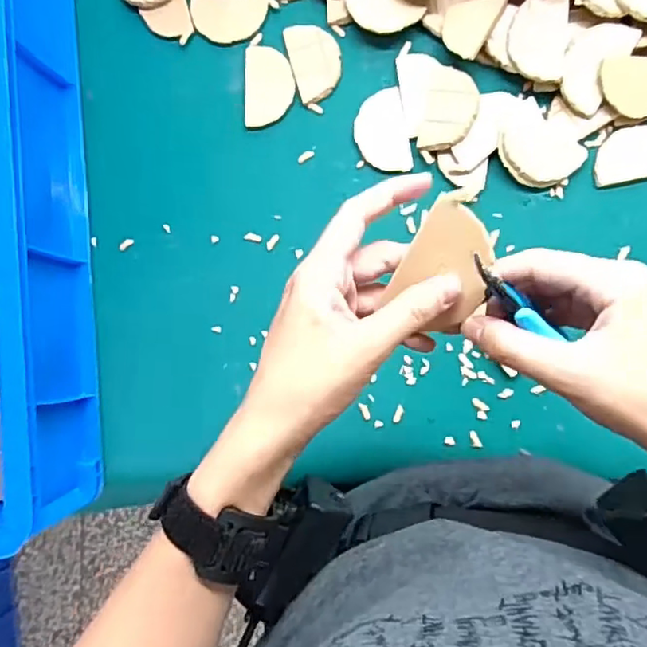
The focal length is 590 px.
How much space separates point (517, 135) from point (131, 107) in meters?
0.337

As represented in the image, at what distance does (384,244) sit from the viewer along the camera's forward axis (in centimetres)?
29.8

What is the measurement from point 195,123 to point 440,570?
41.8 centimetres

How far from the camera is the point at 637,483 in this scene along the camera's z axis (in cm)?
29.9

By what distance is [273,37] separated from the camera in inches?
20.30

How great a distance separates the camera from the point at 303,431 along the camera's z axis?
273mm

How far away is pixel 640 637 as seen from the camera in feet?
0.654

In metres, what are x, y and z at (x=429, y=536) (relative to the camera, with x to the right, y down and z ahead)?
(0.054, 0.108, 0.298)

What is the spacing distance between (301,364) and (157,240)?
304 mm

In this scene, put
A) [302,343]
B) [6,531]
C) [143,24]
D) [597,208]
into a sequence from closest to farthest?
[302,343] < [6,531] < [597,208] < [143,24]

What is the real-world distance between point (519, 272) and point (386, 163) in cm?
25.2

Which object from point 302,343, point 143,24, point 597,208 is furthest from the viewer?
point 143,24

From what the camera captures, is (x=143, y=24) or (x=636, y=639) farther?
(x=143, y=24)

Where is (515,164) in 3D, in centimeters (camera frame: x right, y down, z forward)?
(15.3, -12.7, 47.1)

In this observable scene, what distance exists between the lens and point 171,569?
284 mm

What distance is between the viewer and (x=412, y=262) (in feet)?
0.947

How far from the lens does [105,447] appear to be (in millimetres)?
520

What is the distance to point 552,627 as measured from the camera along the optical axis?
0.212m

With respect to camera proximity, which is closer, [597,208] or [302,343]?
[302,343]

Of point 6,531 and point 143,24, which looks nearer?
point 6,531

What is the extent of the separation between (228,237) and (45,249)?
15.6 cm

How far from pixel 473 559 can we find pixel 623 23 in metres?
0.423

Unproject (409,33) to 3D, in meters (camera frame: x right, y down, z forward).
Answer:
(0.072, -0.245, 0.497)
